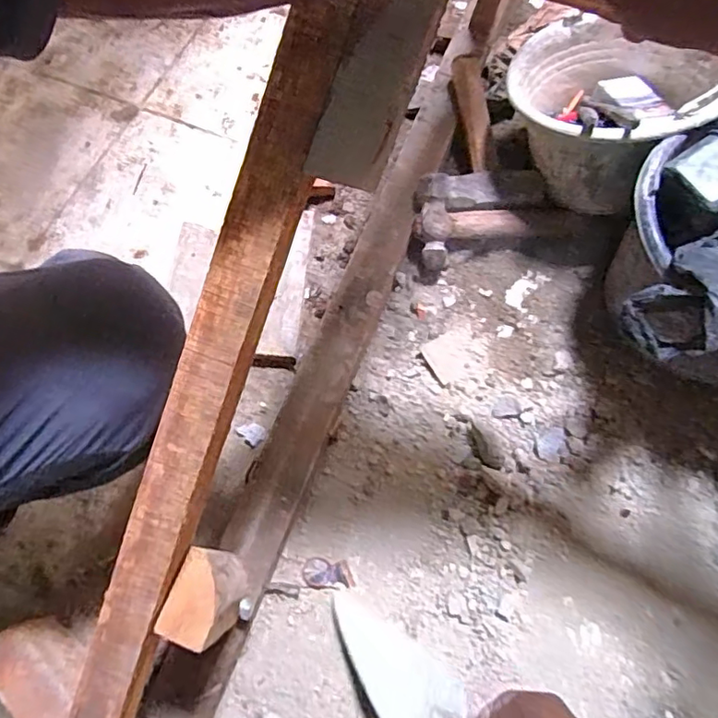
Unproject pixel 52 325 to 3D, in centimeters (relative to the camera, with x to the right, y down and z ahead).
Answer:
(-20.2, -2.5, 36.4)

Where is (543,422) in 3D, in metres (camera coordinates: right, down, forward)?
(0.203, 0.063, 0.649)

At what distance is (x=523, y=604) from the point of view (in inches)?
23.86

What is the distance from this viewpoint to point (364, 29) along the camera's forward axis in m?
0.256

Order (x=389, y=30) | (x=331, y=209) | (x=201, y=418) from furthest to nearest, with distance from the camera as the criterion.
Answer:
(x=331, y=209), (x=201, y=418), (x=389, y=30)

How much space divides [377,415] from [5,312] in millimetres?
401

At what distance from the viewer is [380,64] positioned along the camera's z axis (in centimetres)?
26.4

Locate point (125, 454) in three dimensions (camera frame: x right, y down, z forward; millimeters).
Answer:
(-164, 62, 403)

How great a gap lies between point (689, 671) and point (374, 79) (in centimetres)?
62.5

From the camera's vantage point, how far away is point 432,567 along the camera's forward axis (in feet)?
2.014

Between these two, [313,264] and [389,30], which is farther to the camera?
[313,264]

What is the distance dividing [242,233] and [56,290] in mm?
160

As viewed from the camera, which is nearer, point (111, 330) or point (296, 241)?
point (111, 330)

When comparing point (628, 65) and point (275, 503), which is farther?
point (628, 65)

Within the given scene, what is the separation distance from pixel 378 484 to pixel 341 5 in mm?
493

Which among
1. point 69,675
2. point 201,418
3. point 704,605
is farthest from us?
point 704,605

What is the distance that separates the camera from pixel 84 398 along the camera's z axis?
1.172 ft

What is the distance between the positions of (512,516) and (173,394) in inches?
16.25

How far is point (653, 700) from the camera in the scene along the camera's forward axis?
595 mm

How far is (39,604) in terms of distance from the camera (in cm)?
60.5

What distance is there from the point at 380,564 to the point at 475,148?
506mm

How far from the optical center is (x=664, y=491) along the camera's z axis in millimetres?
638

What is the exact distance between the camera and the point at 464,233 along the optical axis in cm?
67.3
